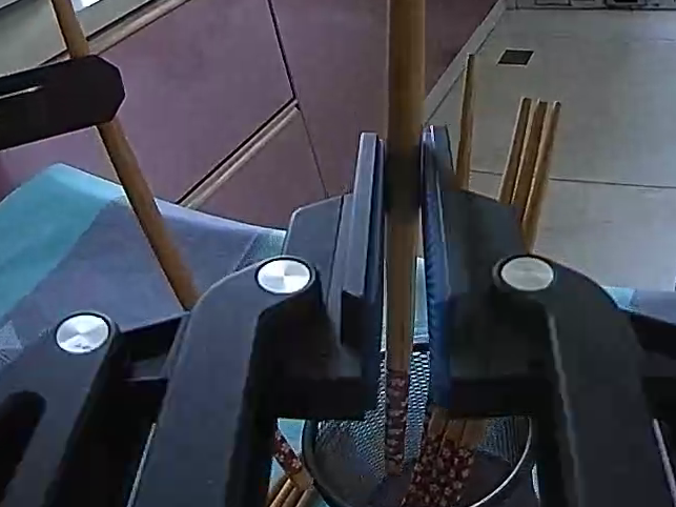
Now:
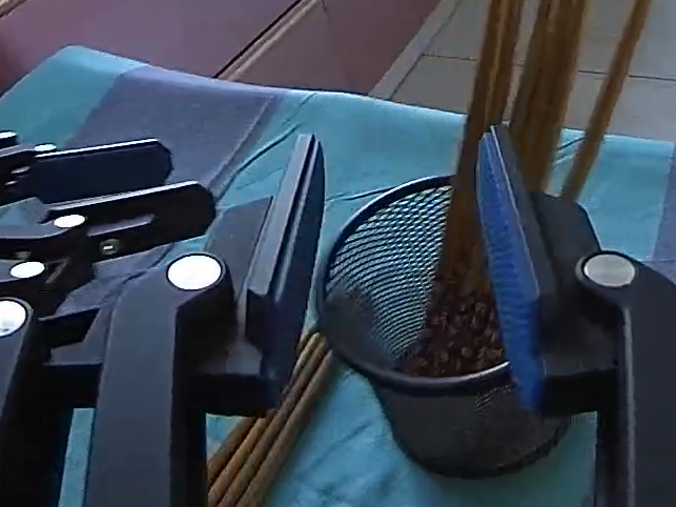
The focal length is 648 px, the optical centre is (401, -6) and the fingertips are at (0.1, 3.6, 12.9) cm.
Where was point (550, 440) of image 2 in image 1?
out of view
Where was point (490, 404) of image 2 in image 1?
out of view
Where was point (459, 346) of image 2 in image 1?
[427, 483]
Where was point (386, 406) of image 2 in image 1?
out of view
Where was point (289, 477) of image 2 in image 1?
out of view
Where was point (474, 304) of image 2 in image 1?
[439, 447]
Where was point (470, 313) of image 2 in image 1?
[435, 456]
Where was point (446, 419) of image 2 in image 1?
out of view
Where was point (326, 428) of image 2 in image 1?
out of view
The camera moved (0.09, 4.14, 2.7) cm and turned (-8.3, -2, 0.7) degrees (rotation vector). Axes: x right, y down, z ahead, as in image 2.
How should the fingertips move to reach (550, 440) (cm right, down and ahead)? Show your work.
Match in image 1: out of view, so can't triangulate
Depth by eye ≈ 20.8 cm
Right of the camera ≈ 5.9 cm
Down from the camera ≈ 17.7 cm
Offset = (right, down, depth) - fingertips = (5.9, 17.7, 20.8) - (0.1, 3.6, 12.9) = (5.8, 14.1, 7.9) cm
Between the fingers? no
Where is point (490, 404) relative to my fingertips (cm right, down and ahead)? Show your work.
Match in image 1: out of view, so can't triangulate
Depth by eye ≈ 17.3 cm
Right of the camera ≈ 2.8 cm
Down from the camera ≈ 12.9 cm
Offset = (right, down, depth) - fingertips = (2.8, 12.9, 17.3) - (0.1, 3.6, 12.9) = (2.7, 9.3, 4.4) cm
Between the fingers? no
